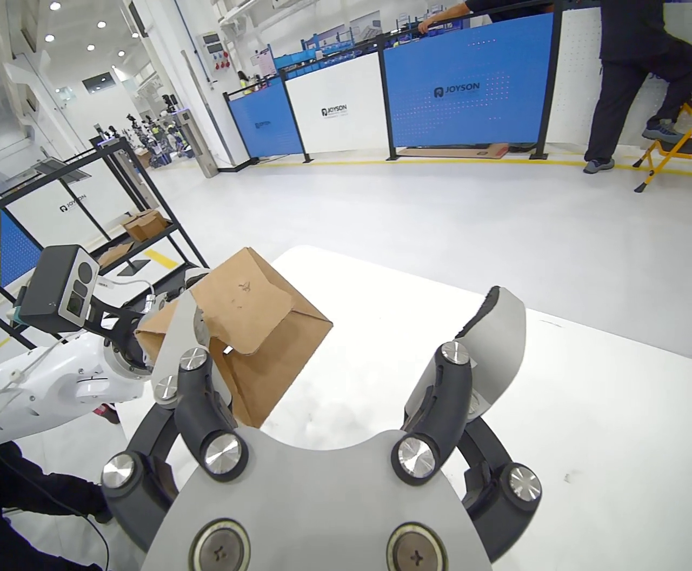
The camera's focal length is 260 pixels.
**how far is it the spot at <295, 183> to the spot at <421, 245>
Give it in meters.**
2.1

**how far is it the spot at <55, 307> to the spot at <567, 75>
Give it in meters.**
3.0

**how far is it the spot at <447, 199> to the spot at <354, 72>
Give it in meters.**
1.7

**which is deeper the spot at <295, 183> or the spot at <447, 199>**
spot at <295, 183>

